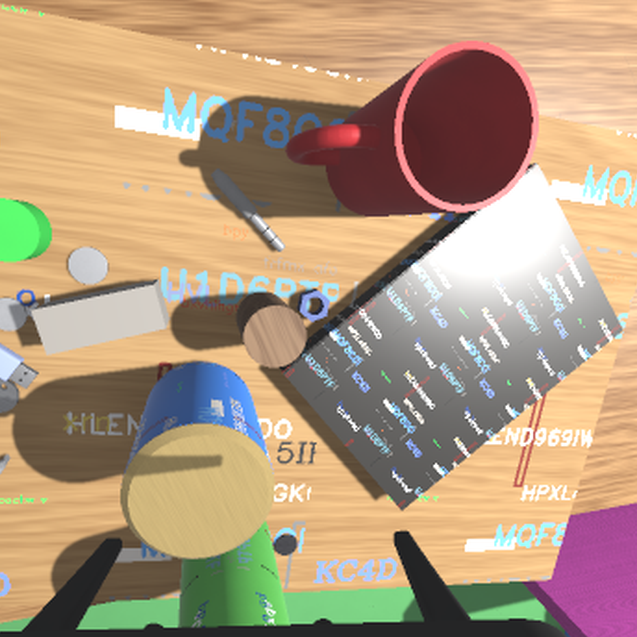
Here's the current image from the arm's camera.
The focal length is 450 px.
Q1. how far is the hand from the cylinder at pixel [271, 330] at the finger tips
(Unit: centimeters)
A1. 12.7

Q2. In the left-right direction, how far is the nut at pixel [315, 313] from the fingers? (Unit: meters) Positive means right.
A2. +0.031

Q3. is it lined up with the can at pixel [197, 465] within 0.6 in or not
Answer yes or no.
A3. No

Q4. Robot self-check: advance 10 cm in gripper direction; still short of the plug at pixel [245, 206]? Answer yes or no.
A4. Yes

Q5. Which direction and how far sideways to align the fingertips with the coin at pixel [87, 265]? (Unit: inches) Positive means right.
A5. -4.5

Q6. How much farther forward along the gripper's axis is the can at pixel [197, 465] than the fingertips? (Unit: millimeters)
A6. 61

